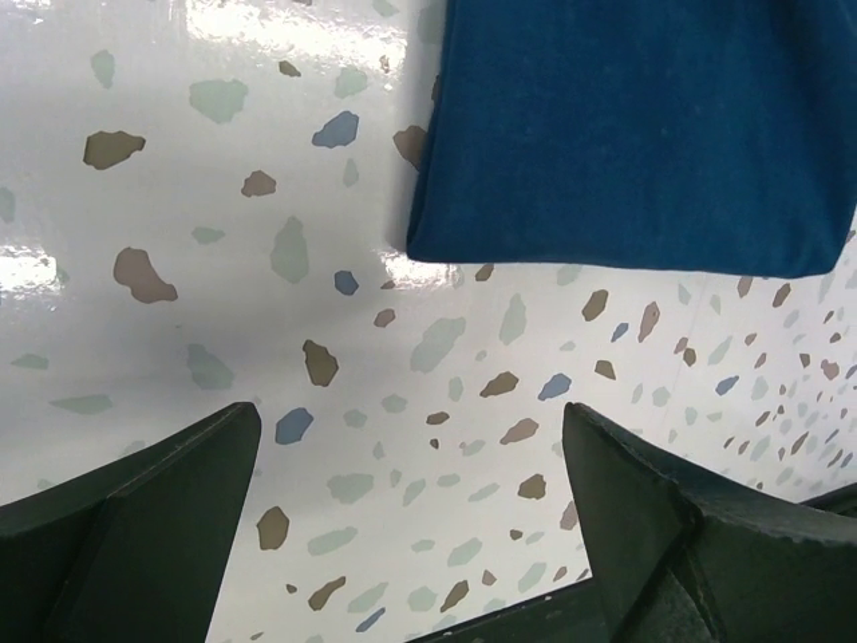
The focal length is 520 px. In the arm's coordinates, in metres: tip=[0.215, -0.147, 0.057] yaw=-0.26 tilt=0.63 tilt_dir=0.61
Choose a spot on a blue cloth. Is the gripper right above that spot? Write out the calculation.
Blue cloth: pixel (662, 134)
Going straight down, the gripper lands at: (355, 347)
Gap right in the image: about 0.118 m
Gap up in the image: about 0.074 m
Image right, in the arm's axes = (cos(yaw), sin(yaw)) = (cos(-0.26), sin(-0.26)) = (0.966, -0.257)
Image up, in the arm's axes = (-sin(yaw), cos(yaw)) = (0.257, 0.966)
Move = gap right * image right + gap up * image up = 0.118 * (0.966, -0.257) + 0.074 * (0.257, 0.966) = (0.133, 0.041) m
Target = tip + move = (0.215, -0.147) + (0.133, 0.041) = (0.348, -0.106) m
Distance to move = sqrt(0.133^2 + 0.041^2) = 0.139 m
Lined up (within 0.02 m)? 0.139 >= 0.02, so no
